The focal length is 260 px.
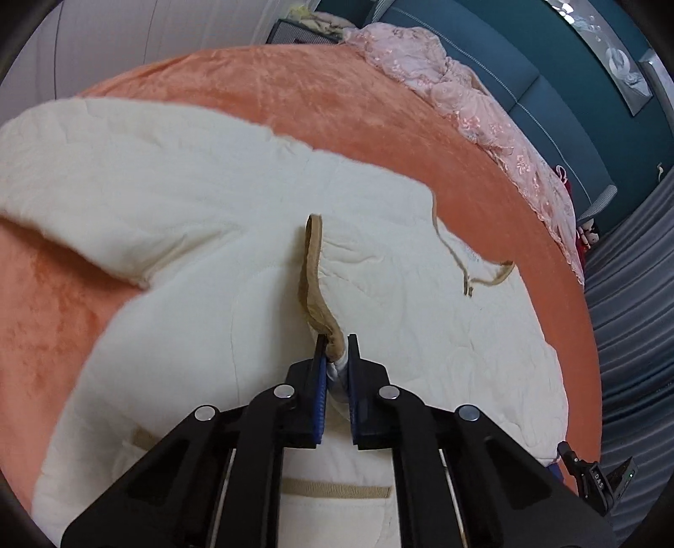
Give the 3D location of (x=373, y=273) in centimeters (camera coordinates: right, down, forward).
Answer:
(3.2, -0.2, 21.6)

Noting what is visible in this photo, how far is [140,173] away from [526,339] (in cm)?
48.0

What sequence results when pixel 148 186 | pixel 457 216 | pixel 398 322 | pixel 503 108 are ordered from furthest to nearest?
pixel 503 108 > pixel 457 216 > pixel 398 322 > pixel 148 186

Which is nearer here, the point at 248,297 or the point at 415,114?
the point at 248,297

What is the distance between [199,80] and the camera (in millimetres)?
250

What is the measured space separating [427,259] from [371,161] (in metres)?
0.163

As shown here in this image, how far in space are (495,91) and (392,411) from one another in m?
1.590

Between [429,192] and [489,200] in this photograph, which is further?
[489,200]

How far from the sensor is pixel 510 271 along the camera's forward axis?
33.9 cm

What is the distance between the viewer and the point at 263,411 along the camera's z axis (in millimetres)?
66

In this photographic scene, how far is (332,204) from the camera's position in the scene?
8.95 inches

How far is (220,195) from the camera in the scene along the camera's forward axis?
0.170 meters

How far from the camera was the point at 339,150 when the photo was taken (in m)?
0.306

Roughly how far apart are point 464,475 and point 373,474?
0.421 feet

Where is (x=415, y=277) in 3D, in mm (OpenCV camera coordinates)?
(78, 2, 245)

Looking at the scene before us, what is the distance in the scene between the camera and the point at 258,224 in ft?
0.601

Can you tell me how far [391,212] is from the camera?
0.262 metres

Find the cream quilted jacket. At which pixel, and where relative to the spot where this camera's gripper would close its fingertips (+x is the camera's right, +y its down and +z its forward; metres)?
(190,202), offset (-0.099, -0.084, 0.021)
